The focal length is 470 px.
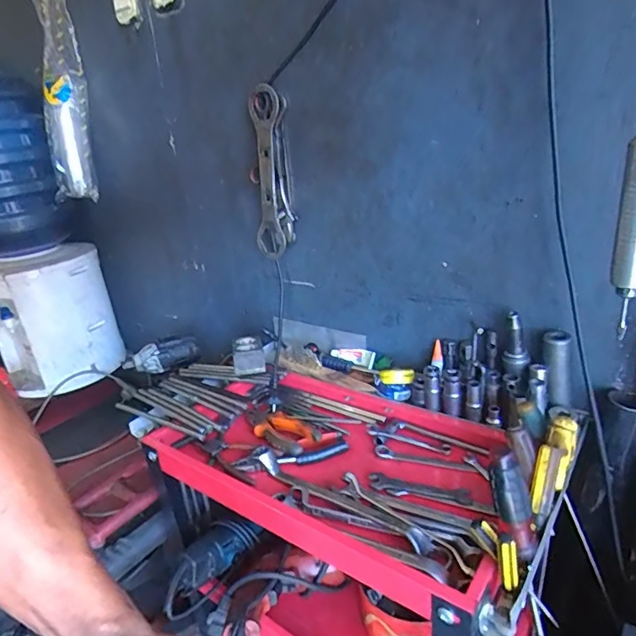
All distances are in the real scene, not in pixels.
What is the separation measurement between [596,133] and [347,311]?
17.22 inches

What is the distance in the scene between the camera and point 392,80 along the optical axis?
602 millimetres

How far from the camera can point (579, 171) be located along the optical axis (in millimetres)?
563

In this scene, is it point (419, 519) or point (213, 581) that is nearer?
point (419, 519)

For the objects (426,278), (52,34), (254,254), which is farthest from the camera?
(52,34)

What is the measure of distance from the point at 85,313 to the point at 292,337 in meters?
0.554

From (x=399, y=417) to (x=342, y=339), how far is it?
19.7 centimetres

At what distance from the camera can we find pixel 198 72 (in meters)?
0.810

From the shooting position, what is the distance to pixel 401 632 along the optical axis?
0.595m

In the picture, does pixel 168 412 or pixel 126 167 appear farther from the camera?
pixel 126 167

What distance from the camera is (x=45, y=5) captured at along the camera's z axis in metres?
0.979

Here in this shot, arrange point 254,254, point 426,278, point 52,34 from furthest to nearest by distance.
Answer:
1. point 52,34
2. point 254,254
3. point 426,278

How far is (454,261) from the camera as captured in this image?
0.662 m

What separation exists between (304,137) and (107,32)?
51.4cm

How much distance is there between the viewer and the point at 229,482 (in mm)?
575

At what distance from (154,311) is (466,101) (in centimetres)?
89.0

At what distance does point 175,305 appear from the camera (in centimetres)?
113.4

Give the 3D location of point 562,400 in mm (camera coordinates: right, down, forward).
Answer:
(313, 105, 602)

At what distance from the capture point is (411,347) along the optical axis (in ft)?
2.490

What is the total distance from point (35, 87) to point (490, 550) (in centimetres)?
119.7

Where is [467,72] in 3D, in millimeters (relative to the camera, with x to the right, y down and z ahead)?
(179, -293, 558)

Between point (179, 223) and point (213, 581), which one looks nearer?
point (213, 581)

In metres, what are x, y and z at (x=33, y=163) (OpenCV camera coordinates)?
(-0.631, -0.343, 1.049)
